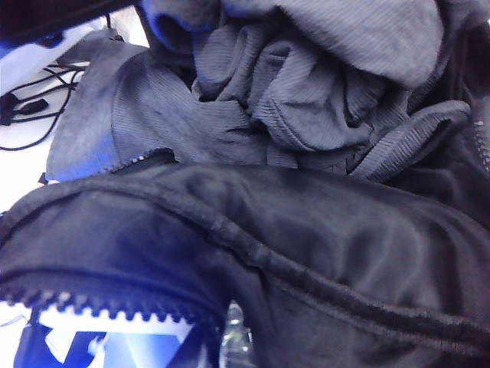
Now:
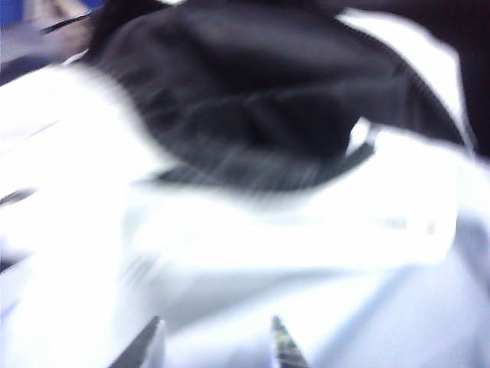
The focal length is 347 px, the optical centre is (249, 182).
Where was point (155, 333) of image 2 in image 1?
on the gripper
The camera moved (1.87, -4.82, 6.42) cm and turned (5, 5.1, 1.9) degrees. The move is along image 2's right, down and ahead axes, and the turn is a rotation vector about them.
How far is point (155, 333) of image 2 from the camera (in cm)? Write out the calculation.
Same point in image 1: it moves with the camera, so can't triangulate
Depth by eye ≈ 8.7 cm
